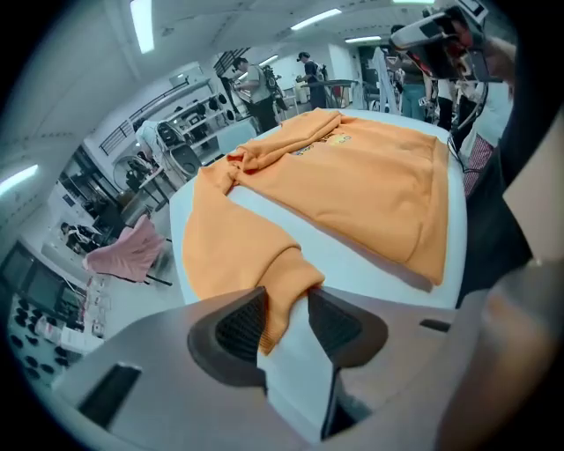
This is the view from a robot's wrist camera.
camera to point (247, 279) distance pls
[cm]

11.3 cm

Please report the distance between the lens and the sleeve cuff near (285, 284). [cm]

10.7 cm

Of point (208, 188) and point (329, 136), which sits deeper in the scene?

point (329, 136)

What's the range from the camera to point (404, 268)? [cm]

9.2 cm

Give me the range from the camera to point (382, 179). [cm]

15.1 cm

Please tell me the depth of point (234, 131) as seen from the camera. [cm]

194.4 cm

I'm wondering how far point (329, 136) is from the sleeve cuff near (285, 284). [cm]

34.0 cm

